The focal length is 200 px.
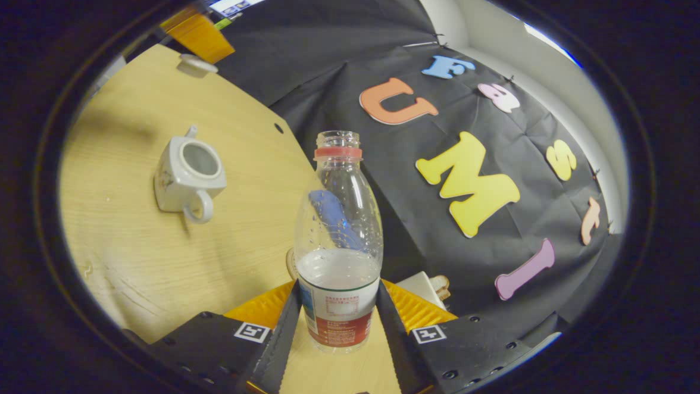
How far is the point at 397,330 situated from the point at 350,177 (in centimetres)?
10.0

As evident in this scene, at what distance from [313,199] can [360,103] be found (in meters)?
0.73

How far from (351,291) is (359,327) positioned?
44 mm

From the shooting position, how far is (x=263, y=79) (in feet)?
1.99

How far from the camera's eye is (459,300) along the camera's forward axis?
0.45 metres

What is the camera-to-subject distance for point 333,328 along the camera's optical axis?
10.3 cm

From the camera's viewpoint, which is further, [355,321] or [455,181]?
[455,181]

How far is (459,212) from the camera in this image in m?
0.51

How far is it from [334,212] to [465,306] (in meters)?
0.64

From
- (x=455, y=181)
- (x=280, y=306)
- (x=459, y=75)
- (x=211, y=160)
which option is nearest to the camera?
(x=280, y=306)

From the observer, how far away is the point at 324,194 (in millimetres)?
105

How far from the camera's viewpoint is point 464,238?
48.9 centimetres

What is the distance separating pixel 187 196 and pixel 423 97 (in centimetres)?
84.7

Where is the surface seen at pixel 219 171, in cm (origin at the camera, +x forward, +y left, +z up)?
(11.7, 9.7, 2.2)

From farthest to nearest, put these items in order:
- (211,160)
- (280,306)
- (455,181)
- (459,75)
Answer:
(459,75) → (455,181) → (211,160) → (280,306)

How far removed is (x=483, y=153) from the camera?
1.757 feet

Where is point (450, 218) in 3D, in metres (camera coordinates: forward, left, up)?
(0.517, -0.305, -0.071)

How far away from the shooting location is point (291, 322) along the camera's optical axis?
3.49 inches

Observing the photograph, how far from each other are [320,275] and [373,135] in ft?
2.04

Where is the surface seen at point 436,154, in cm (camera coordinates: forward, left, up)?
(57.5, -28.7, 16.0)

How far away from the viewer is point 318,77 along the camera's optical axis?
749mm

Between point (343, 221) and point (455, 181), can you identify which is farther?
point (455, 181)

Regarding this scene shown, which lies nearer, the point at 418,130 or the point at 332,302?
the point at 332,302
